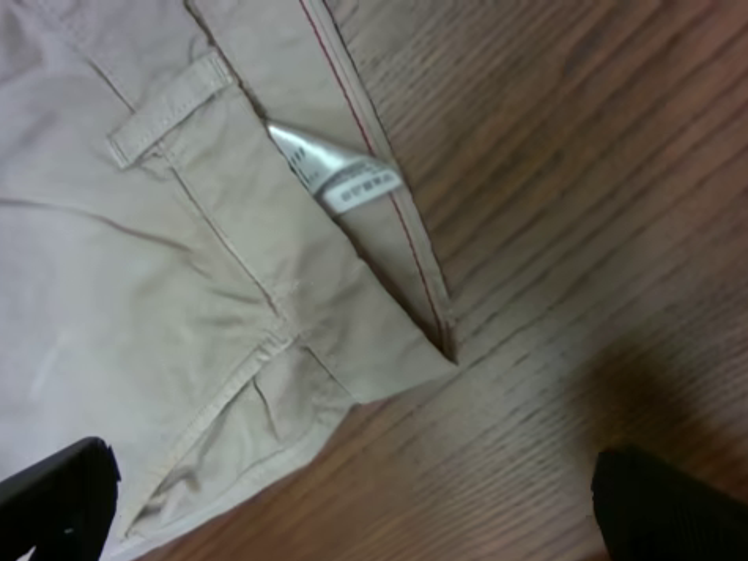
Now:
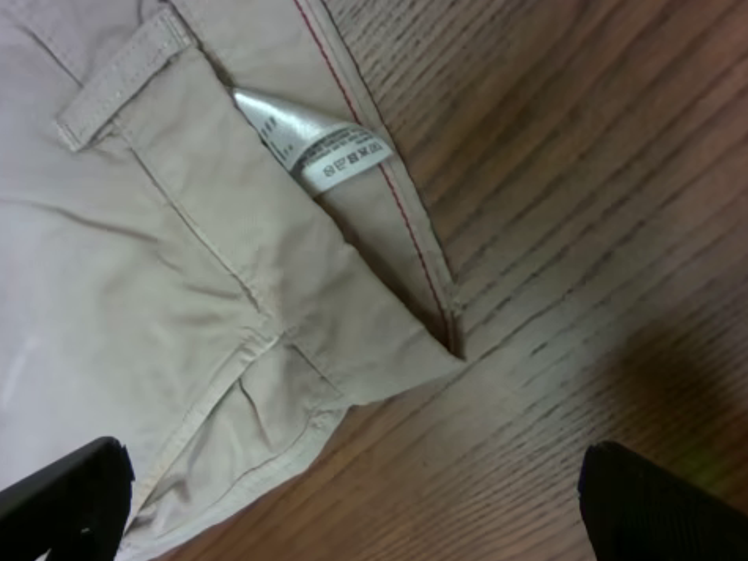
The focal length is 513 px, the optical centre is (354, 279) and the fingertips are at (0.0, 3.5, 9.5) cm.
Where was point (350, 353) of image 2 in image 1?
[357, 355]
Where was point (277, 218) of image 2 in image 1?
[300, 234]
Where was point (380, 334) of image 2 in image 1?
[385, 339]
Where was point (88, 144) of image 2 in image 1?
[135, 162]
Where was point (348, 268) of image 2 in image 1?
[360, 280]
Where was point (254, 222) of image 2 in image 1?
[278, 237]
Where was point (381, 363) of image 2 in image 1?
[385, 365]
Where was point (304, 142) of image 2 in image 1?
[328, 171]
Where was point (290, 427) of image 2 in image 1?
[298, 422]
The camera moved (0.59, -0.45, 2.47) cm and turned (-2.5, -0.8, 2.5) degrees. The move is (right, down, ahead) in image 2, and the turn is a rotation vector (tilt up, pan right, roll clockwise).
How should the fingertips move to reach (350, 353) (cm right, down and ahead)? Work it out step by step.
In image 1: (357, 355)
Lens distortion: small
Without the rotation = (357, 355) rotated by (2.5, 0.8, -2.5) degrees = (367, 332)
Shift in y = 332 - 353 = -21 px
Pixels from centre = 332 - 279 = 53 px
Depth = (focal length * move down - pixels from centre * move ahead) / shift = (513 * (-0.45) - 53 * 2.47) / (-21) = (-230.85 - 130.91) / (-21) = -361.76 / (-21) = 17.2 cm
Right of the camera = (x - centre x) * depth / focal length = (350 - 354) * 17.2 / 513 = -0.1 cm
Down from the camera = (y - centre y) * depth / focal length = (353 - 279) * 17.2 / 513 = 2.5 cm
From the fingertips = (right, down, depth) - fingertips = (-0.1, 2.5, 17.2) - (0.0, 3.5, 9.5) = (-0.1, -1.0, 7.7) cm
Would the fingertips close on that exact spot? no
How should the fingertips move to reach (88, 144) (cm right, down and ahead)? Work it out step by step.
In image 1: (135, 162)
Lens distortion: small
Without the rotation = (135, 162) rotated by (2.5, 0.8, -2.5) degrees = (136, 149)
Shift in x = 136 - 88 = 48 px
Pixels from centre = 136 - 354 = -218 px
Depth = (focal length * move right - pixels from centre * move ahead) / shift = (513 * 0.59 - (-218) * 2.47) / 48 = (302.67 - (-538.46)) / 48 = 841.13 / 48 = 17.5 cm
Right of the camera ≈ -9.2 cm
Down from the camera ≈ -4.7 cm
From the fingertips = (right, down, depth) - fingertips = (-9.2, -4.7, 17.5) - (0.0, 3.5, 9.5) = (-9.2, -8.2, 8.0) cm
Would the fingertips close on that exact spot? no
